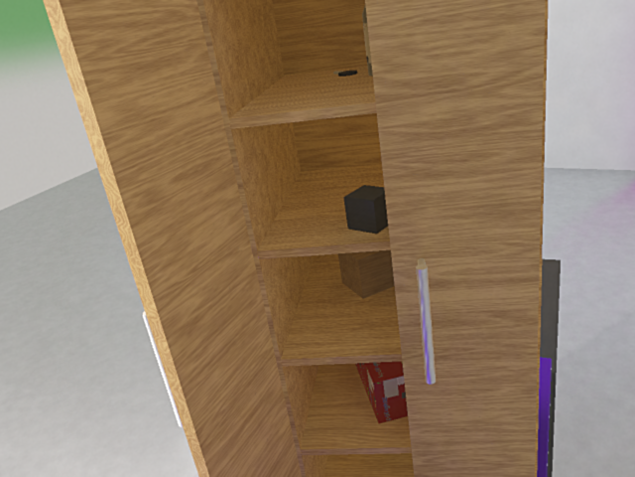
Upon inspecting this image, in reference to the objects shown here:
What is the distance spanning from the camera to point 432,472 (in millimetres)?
655

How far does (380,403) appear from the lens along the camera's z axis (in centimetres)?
69.3

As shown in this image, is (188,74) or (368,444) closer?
(188,74)

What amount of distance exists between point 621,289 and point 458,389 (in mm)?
2171

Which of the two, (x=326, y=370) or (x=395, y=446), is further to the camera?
(x=326, y=370)

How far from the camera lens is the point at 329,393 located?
77.7 cm

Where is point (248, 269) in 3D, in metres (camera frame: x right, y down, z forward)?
(-0.072, 0.033, 0.570)

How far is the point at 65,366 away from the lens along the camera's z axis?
8.307ft

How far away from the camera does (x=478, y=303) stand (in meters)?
0.548

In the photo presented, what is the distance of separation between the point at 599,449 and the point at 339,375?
1.258 metres

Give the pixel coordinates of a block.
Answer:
[367,271]

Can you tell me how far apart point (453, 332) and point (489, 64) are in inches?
10.69

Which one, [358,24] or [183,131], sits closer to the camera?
[183,131]

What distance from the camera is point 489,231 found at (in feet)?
1.683

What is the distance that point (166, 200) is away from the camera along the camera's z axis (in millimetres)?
456

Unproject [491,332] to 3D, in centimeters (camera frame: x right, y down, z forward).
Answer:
(18.2, 9.8, 56.0)

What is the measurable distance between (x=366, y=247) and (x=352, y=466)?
434mm

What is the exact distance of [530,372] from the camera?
1.884ft
